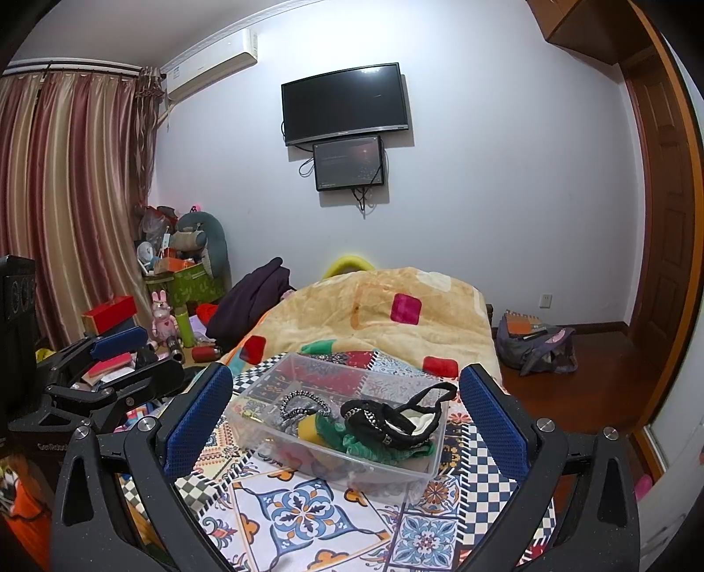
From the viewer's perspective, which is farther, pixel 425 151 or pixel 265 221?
pixel 265 221

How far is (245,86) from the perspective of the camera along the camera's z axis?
1.396 metres

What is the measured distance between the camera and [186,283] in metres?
1.528

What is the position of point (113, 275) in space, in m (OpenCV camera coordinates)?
(-1.590, -0.115, 1.373)

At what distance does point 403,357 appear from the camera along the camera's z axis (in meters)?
0.623

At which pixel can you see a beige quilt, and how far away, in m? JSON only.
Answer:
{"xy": [383, 317], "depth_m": 0.768}

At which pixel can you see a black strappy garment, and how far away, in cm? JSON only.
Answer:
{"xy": [387, 423], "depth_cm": 24.0}

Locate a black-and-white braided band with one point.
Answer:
(299, 403)

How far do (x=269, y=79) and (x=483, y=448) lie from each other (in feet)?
6.727

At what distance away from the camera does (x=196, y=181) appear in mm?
1720

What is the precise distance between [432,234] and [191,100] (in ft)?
6.874

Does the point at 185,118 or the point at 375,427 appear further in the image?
the point at 185,118

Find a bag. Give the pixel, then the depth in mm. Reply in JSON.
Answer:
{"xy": [535, 348], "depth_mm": 1097}

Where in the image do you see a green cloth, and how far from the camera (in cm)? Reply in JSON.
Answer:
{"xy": [335, 434], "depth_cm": 26.8}

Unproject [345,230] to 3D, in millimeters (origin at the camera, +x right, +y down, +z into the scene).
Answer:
(10, -366, 1594)

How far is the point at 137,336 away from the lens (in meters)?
0.185

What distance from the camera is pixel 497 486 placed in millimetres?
229

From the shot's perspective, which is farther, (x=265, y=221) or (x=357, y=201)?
(x=265, y=221)

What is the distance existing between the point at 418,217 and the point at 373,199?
275 mm

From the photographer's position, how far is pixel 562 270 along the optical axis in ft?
4.262

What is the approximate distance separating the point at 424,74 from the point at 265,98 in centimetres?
101.3

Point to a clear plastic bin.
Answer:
[423, 471]

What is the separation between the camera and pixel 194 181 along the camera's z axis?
1724 mm
